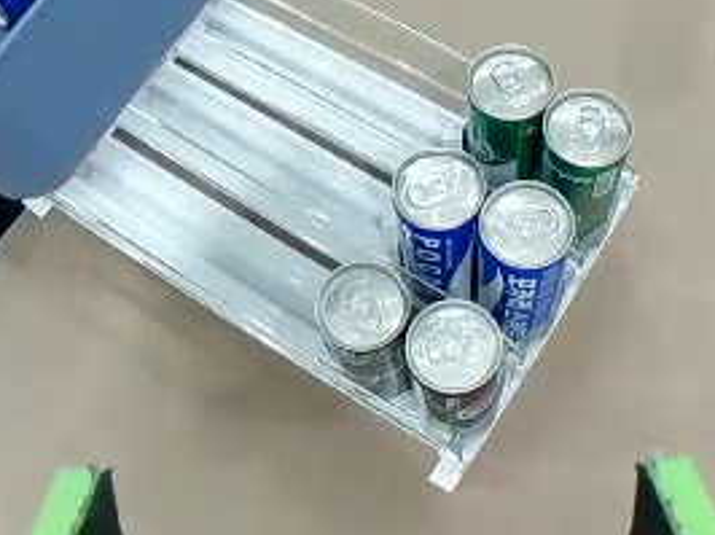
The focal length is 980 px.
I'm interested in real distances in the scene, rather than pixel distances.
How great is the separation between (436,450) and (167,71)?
0.35 meters

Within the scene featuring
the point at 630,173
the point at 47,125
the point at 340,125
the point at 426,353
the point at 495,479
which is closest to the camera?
the point at 47,125

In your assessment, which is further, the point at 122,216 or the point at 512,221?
the point at 122,216

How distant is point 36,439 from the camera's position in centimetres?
64.4

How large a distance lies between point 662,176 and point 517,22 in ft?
0.55

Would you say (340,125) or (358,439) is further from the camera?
(340,125)

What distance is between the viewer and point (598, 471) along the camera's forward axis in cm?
59.9

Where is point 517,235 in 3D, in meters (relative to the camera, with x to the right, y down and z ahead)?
(0.085, -0.017, 0.511)

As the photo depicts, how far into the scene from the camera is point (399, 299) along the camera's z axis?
52.1cm

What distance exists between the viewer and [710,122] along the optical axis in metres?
0.68

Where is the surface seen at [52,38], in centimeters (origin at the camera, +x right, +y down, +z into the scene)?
(-13.3, -9.7, 39.7)

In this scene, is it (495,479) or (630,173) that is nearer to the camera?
(495,479)

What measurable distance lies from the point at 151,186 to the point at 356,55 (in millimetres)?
185

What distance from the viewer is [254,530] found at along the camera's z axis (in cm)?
60.9

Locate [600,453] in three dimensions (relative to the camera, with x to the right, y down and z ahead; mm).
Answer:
(155, 121, 603)

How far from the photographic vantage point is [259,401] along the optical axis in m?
0.64

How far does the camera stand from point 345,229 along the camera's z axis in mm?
671

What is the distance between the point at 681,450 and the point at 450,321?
0.662ft

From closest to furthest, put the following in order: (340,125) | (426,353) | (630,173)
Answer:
1. (426,353)
2. (630,173)
3. (340,125)

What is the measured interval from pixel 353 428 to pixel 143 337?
160 mm

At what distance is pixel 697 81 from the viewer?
0.69 meters

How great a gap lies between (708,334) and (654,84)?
19.7cm

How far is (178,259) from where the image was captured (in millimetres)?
677
